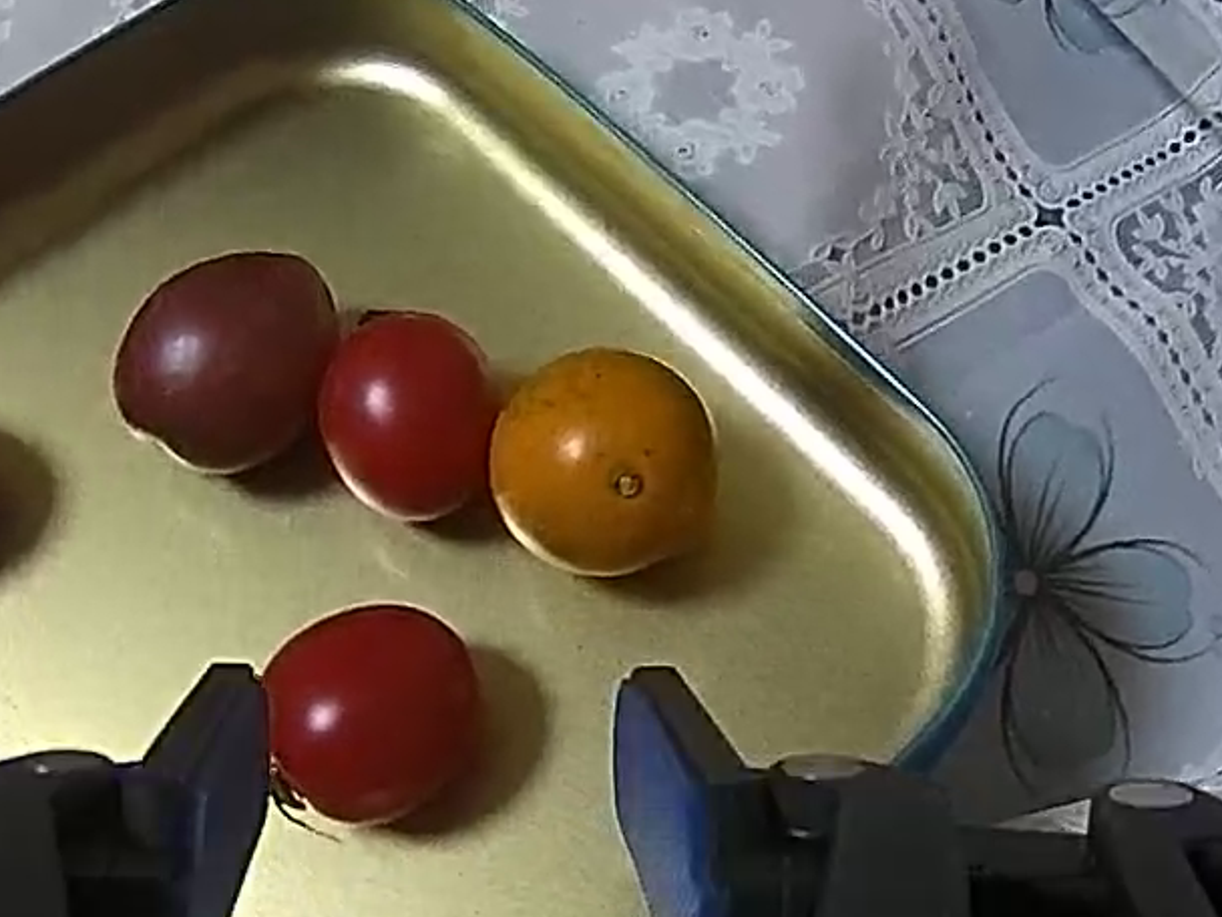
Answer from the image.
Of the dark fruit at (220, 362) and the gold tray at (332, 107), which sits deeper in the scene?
gold tray
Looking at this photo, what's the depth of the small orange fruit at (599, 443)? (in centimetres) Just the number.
23.8
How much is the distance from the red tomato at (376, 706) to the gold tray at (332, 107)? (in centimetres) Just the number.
14.3
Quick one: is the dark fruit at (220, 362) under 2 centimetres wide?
No
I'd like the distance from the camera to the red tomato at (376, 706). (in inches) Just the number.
8.9
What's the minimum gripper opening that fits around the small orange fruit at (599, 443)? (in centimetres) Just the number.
3.7
